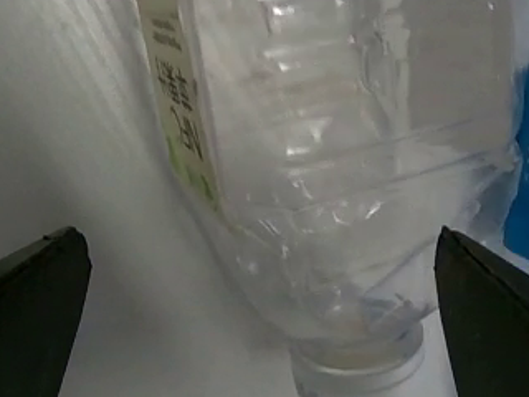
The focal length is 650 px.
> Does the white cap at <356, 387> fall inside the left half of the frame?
no
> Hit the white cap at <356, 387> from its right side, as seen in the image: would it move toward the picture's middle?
yes
